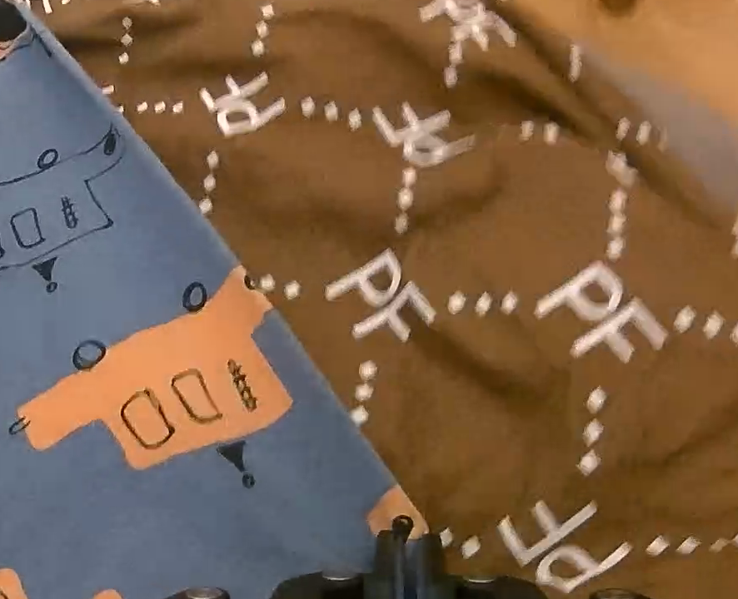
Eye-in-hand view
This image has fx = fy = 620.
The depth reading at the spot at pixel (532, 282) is 20 centimeters.
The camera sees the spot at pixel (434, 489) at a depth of 17 centimeters.
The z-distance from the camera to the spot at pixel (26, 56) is 23 centimeters.
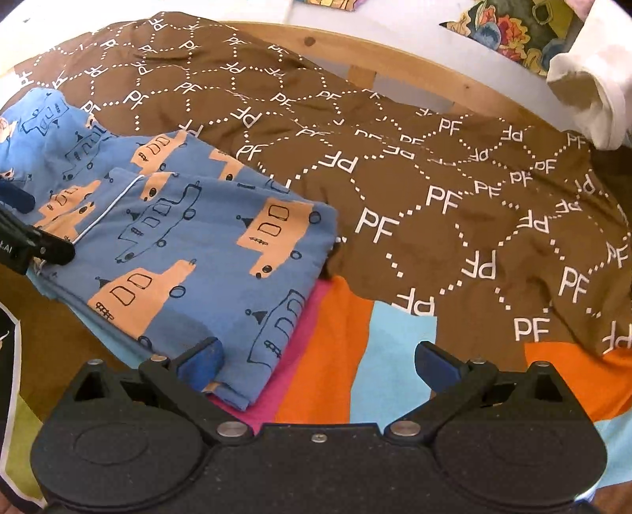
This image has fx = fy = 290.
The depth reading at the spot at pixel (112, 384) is 6 centimeters.
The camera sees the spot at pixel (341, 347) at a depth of 16 centimeters.
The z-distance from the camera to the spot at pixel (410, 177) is 26 centimeters.
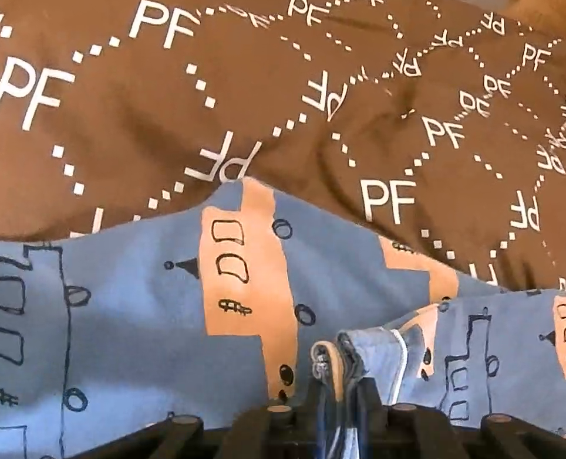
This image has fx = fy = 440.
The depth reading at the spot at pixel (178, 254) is 16 centimeters.
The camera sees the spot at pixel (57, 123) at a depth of 15 centimeters.
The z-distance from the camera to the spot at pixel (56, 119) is 15 centimeters.
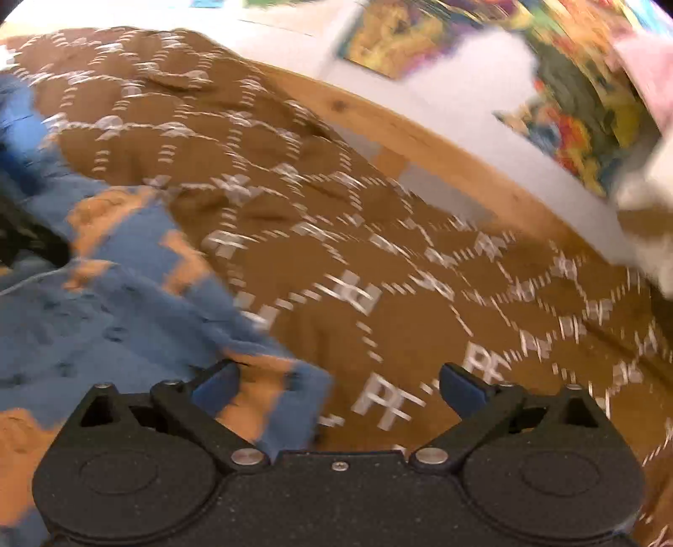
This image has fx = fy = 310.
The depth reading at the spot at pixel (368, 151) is 42 centimeters.
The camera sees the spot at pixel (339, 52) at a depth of 43 centimeters.
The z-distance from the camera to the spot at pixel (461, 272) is 31 centimeters.
